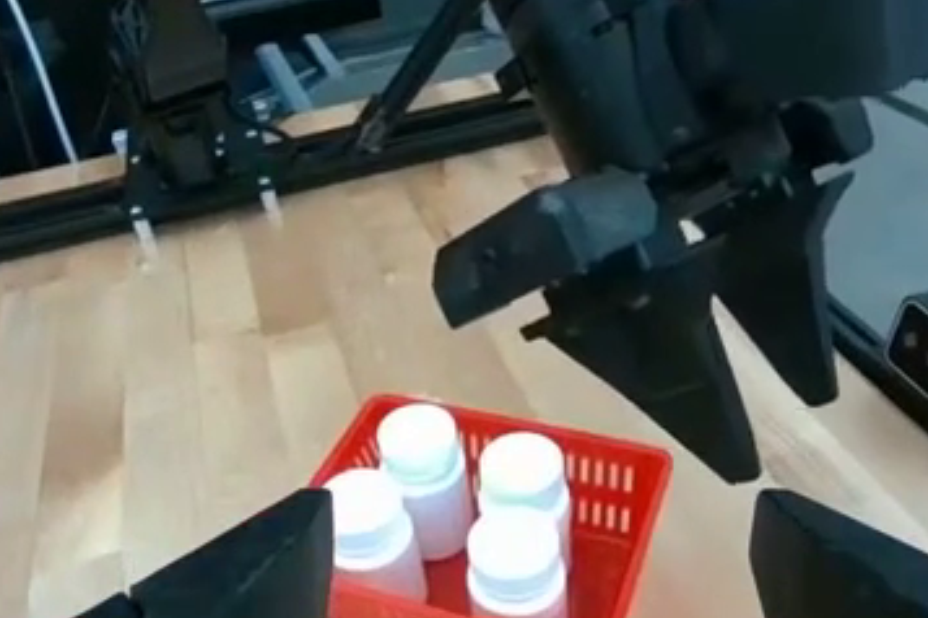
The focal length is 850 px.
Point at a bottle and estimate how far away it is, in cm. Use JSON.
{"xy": [422, 453], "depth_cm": 37.9}
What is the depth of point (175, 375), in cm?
56.2
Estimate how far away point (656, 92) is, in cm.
24.5
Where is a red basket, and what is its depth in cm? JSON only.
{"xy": [617, 468], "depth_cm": 39.6}
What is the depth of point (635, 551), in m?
0.35
